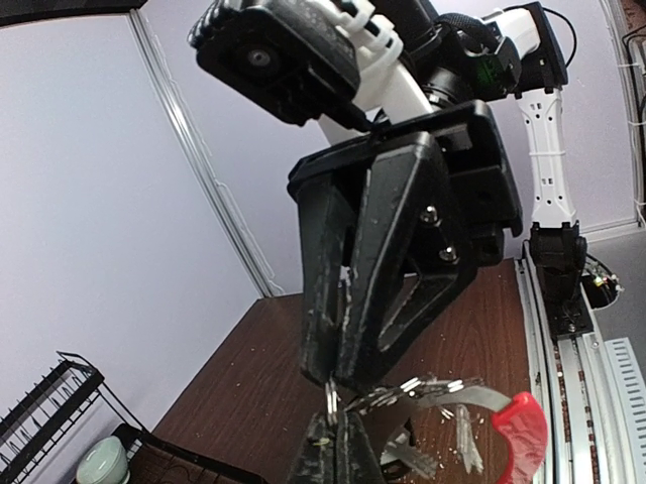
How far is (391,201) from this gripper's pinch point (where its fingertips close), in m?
0.07

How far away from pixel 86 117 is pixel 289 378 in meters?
0.72

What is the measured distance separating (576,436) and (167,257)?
0.85 meters

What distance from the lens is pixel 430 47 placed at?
15.9 cm

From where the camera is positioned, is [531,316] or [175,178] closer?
[531,316]

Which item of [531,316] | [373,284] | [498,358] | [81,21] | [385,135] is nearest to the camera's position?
[373,284]

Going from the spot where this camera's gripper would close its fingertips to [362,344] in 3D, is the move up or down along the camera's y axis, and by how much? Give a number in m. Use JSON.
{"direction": "up", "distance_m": 0.025}

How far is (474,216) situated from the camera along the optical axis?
0.433 ft

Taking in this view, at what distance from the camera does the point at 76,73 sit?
22.03 inches

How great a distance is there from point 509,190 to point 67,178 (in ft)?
2.50

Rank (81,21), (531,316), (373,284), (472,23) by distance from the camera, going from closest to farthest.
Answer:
(373,284), (472,23), (531,316), (81,21)

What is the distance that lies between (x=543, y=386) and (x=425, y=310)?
38.5 centimetres

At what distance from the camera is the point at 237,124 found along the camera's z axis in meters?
0.79

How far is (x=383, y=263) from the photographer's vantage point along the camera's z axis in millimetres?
101

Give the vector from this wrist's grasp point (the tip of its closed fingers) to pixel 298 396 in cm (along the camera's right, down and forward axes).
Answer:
(-6.2, 20.0, 46.1)

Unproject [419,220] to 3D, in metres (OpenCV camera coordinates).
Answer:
(0.031, -0.011, 0.117)

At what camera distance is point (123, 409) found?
0.56 m

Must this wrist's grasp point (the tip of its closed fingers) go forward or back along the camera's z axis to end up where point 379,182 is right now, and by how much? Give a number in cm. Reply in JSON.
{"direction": "forward", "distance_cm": 1.9}

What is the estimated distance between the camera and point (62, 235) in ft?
1.72

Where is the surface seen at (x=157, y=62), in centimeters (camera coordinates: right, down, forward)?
(-47.8, -52.0, 74.3)

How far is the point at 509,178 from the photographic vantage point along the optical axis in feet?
0.39

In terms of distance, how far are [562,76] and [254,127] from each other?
664 mm

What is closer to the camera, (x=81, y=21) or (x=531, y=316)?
(x=531, y=316)

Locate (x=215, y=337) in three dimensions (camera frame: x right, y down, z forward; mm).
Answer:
(-304, 220, 825)

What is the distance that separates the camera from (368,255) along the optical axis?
10.4 centimetres

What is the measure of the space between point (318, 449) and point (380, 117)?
0.12 meters

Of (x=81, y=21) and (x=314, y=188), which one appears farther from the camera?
(x=81, y=21)
